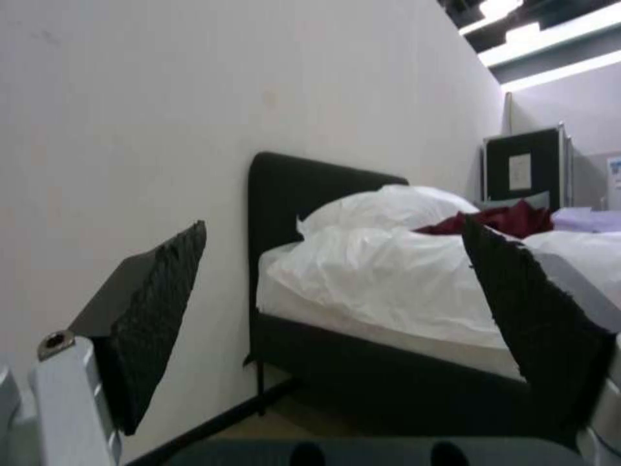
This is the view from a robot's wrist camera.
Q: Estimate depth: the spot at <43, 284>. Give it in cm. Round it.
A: around 76 cm
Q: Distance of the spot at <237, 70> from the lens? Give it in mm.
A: around 1137 mm
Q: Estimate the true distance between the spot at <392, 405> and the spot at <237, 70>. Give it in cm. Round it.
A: around 97 cm
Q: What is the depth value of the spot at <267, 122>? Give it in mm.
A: around 1246 mm
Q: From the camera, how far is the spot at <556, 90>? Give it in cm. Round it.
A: around 368 cm
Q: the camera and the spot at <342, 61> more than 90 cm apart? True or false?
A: true
